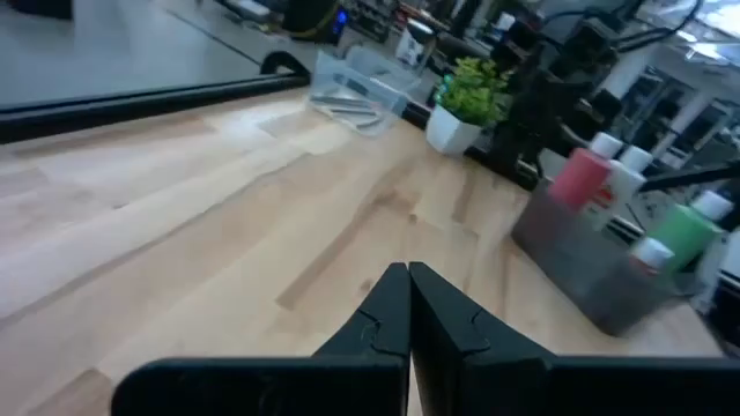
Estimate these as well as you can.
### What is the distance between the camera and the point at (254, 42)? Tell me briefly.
The depth is 363.3 centimetres.

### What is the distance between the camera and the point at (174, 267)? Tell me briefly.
The depth is 25.0 centimetres.

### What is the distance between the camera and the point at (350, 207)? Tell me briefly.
The depth is 40.2 centimetres.

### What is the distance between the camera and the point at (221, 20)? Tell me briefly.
The depth is 371.8 centimetres.

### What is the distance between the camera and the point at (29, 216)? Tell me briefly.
The depth is 23.6 centimetres.

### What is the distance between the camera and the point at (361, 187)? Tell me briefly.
The depth is 44.7 centimetres.

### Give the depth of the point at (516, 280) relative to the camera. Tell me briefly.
42.5 centimetres.

